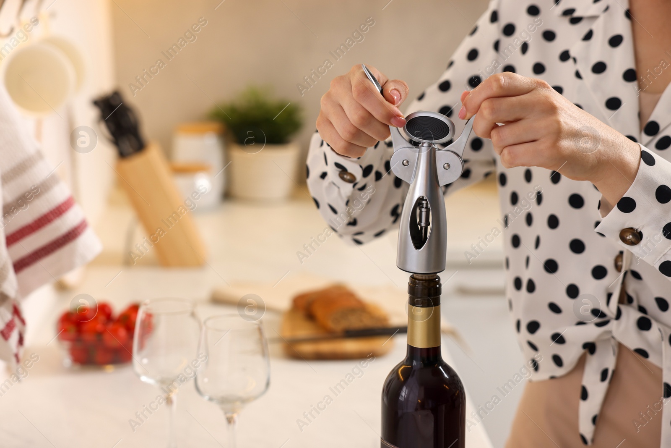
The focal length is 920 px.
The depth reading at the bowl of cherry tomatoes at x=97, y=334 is 1.27 meters.
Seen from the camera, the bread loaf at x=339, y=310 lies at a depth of 1.38 meters.
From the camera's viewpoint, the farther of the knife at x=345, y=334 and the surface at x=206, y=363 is the knife at x=345, y=334.
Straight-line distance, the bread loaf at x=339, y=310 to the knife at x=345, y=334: 0.05 meters.
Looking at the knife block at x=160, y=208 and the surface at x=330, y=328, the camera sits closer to the surface at x=330, y=328.
